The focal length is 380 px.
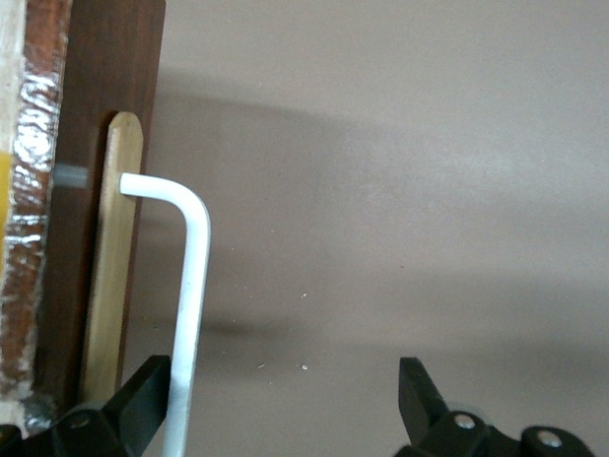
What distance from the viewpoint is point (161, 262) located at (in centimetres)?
27.7

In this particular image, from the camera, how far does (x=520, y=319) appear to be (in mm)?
295

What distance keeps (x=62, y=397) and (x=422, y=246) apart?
0.239m

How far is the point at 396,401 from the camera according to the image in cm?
29.1

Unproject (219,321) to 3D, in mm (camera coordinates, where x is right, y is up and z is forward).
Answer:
(-63, -69, 281)

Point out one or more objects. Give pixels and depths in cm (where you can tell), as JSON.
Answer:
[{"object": "yellow block", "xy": [0, 214]}, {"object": "handle bar", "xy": [195, 317], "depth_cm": 13.3}]

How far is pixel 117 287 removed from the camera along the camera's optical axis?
0.135 metres

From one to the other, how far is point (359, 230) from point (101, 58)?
0.203m

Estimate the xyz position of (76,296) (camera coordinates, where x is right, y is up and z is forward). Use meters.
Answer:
(-0.072, -0.022, 0.121)

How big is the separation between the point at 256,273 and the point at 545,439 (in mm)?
212

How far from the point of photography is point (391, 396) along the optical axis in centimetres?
29.1

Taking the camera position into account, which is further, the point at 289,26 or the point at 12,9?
the point at 289,26

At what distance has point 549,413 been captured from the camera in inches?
11.77

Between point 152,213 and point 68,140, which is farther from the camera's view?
point 152,213

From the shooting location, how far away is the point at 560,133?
0.292 meters

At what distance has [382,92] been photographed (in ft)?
0.927

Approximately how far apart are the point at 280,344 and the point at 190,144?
0.160m
